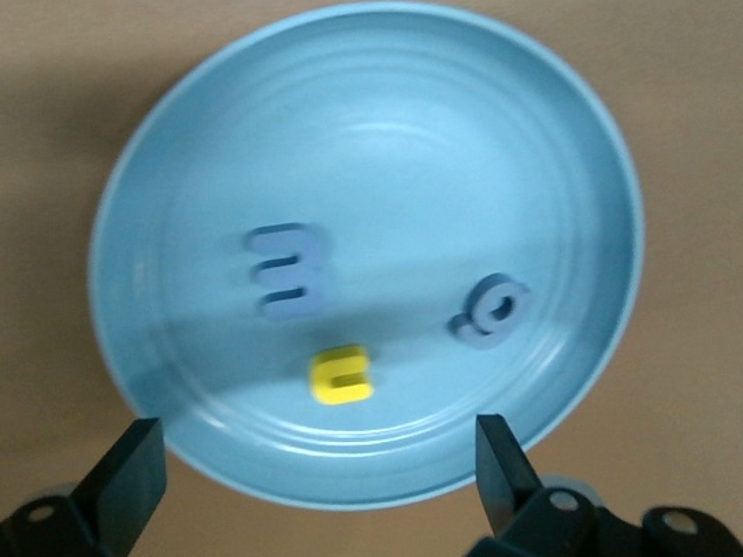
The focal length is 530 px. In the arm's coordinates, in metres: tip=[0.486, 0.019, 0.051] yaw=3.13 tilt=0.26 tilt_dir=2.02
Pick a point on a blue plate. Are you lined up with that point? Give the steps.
Blue plate: pixel (394, 181)
Where the gripper would land: (312, 336)
Gap right in the picture: about 0.032 m
Gap up in the picture: about 0.062 m
Picture right, in the arm's axes = (cos(yaw), sin(yaw)) = (cos(3.13), sin(3.13)) = (-1.000, 0.012)
Picture up, in the arm's axes = (-sin(yaw), cos(yaw)) = (-0.012, -1.000)
Move = gap right * picture right + gap up * picture up = 0.032 * (-1.000, 0.012) + 0.062 * (-0.012, -1.000) = (-0.033, -0.062) m
New position = tip + move = (0.486, 0.019) + (-0.033, -0.062) = (0.453, -0.043) m
Distance to move = sqrt((-0.033)^2 + (-0.062)^2) = 0.070 m
Lined up (within 0.02 m)? 0.070 >= 0.02, so no
